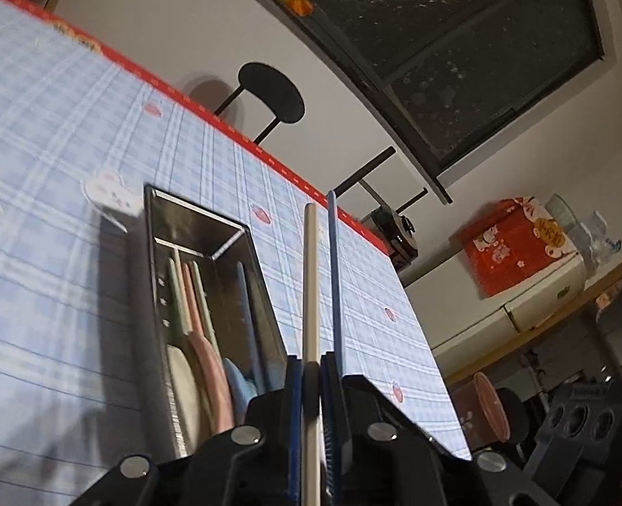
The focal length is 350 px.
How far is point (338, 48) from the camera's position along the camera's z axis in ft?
3.845

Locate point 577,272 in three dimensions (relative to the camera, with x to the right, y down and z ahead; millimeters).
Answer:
(1369, 69, 1441)

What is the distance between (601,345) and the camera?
2.698 m

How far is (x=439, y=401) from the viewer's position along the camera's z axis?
1.625 feet

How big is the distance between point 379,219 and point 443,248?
2.782 ft

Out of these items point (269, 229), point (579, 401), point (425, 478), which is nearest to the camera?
point (425, 478)

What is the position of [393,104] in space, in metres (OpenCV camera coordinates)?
(0.362, -0.664, 1.445)

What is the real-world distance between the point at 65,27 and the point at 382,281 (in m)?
0.637

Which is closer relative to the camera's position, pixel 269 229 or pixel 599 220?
pixel 269 229

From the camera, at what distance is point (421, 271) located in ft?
7.185

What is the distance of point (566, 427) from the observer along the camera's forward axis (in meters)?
0.142

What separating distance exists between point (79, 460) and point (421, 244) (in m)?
2.044

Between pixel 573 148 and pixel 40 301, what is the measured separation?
7.673 feet

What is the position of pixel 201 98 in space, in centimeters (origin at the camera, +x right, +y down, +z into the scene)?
(-37.8, -54.5, 111.7)

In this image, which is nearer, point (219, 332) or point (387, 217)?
point (219, 332)

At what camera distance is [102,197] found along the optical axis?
0.225m

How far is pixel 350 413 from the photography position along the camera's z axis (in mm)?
87

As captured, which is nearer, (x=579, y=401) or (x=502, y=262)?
(x=579, y=401)

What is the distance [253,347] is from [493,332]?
1.794 metres

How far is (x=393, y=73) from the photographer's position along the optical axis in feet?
4.387

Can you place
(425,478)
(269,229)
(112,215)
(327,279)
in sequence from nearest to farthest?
(425,478) < (112,215) < (269,229) < (327,279)

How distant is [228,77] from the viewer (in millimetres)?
1088

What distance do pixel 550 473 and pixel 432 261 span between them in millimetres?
2121
